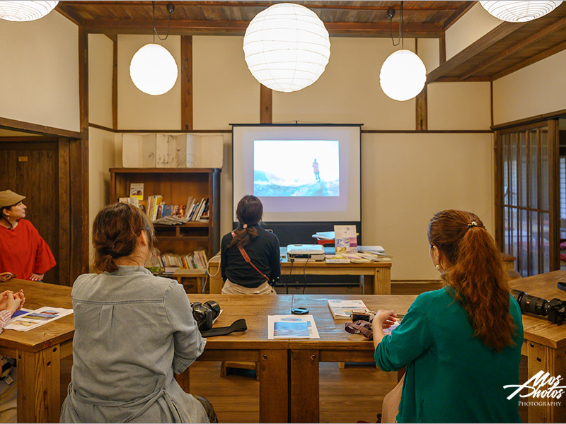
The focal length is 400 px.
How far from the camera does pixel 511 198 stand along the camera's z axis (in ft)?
16.3

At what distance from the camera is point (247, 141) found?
16.4 ft

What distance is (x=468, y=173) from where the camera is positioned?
209 inches

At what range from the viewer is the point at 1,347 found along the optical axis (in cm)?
153

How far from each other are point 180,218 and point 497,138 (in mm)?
4141

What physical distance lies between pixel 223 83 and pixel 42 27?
2.11 m

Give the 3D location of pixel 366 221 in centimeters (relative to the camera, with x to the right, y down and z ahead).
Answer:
(109, 12, 526)

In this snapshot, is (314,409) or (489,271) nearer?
(489,271)

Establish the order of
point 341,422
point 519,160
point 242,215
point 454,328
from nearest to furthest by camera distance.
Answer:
point 454,328
point 341,422
point 242,215
point 519,160

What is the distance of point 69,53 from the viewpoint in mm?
4013

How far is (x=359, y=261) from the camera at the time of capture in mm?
3167

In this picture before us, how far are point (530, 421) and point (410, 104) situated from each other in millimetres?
4308

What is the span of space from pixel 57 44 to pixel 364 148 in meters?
3.60

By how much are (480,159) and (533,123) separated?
0.90 meters

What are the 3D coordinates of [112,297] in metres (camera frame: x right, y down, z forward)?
(-0.53, 0.27, 1.25)

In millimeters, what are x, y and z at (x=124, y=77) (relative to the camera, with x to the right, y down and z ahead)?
(-2027, -1719, 5086)

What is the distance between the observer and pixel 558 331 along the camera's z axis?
157cm

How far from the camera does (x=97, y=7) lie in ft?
12.6

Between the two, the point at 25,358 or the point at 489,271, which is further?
the point at 25,358

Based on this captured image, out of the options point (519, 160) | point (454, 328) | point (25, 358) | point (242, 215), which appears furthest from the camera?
point (519, 160)

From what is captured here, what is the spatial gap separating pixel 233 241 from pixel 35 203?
9.36 feet

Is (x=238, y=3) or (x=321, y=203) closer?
(x=238, y=3)

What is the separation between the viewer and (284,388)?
1.55 m
